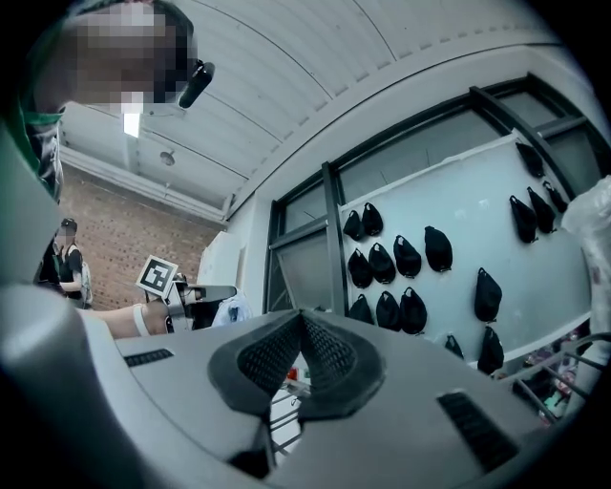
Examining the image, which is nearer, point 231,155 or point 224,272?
point 224,272

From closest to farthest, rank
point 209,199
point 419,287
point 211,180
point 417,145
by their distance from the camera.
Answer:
1. point 419,287
2. point 417,145
3. point 211,180
4. point 209,199

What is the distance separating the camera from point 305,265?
4.858 feet

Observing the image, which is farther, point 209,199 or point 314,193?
point 209,199

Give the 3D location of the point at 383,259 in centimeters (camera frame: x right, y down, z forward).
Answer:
(49.1, 12.4, 80.9)

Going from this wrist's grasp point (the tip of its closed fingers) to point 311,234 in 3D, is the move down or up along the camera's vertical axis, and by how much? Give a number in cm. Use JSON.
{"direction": "up", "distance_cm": 9.7}

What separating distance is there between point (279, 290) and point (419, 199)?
1.578 meters

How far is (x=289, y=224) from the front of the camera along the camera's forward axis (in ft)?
6.251

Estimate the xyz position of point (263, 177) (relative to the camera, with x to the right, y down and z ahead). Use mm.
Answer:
(-522, -806, 1754)

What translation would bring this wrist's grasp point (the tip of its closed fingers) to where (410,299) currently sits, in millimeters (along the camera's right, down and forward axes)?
(586, 274, 533)

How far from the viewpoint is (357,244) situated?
40.70 inches

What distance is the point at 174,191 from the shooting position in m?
1.618

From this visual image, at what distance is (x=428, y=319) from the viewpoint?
1.887 ft

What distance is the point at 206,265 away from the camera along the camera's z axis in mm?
1527

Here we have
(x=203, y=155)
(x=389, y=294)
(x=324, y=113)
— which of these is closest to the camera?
(x=389, y=294)

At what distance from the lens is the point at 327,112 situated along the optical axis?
1100 mm

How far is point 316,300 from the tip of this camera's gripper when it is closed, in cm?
137.2

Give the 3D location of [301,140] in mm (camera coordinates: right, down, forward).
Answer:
(-20, -1018, 1323)

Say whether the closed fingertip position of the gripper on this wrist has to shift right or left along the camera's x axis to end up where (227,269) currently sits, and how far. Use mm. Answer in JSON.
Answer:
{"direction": "left", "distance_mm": 742}

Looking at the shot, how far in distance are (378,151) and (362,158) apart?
174 mm

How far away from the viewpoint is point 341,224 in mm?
1142

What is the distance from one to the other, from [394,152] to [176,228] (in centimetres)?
303.4

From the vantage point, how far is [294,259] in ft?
5.270

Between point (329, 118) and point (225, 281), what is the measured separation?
6.008ft

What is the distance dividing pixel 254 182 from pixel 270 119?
878mm

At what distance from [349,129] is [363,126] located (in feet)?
0.411

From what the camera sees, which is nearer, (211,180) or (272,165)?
(272,165)
